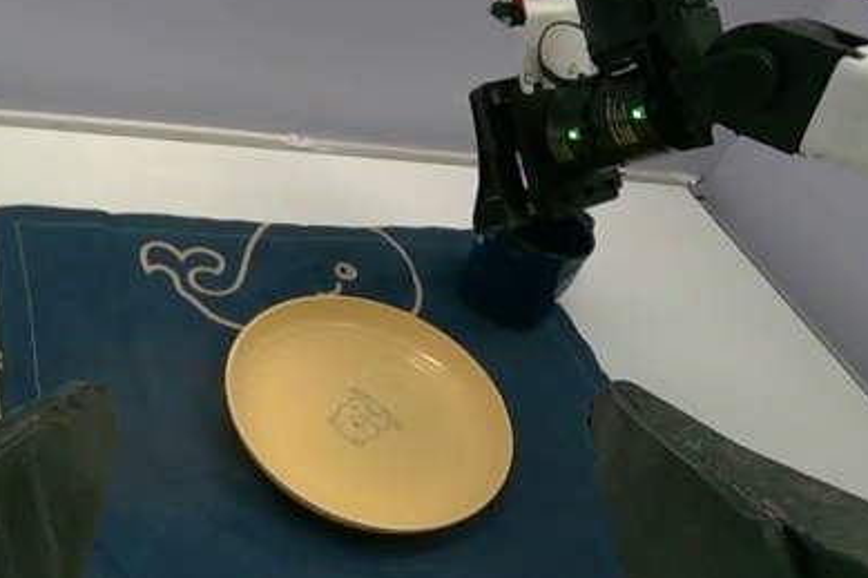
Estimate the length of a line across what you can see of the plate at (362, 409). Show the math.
Physical span ≈ 19.6 cm
Opposite edges: (229, 359), (507, 470)
Span in pixels = √((507 − 229)² + (470 − 359)²) = 299 px
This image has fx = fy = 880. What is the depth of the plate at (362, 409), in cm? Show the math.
Distance from the camera = focal length × physical span / span in pixels = 880 × 19.6 / 299 = 57.7 cm
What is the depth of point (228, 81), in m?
0.781
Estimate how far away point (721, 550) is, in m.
0.095
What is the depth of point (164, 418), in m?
0.536
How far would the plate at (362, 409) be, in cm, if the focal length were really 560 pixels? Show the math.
Distance from the camera = focal length × physical span / span in pixels = 560 × 19.6 / 299 = 36.7 cm
